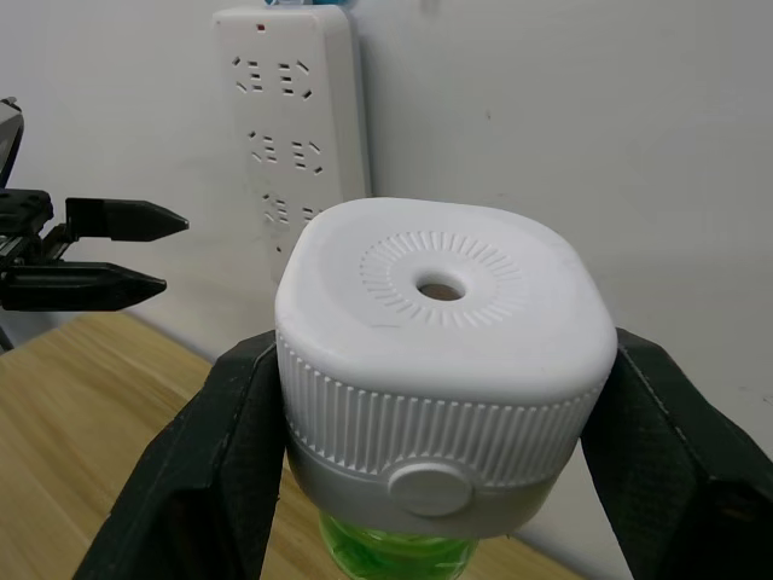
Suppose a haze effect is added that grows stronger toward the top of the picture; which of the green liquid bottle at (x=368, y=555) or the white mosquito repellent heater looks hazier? the white mosquito repellent heater
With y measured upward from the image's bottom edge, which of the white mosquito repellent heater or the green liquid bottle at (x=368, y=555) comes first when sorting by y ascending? the green liquid bottle
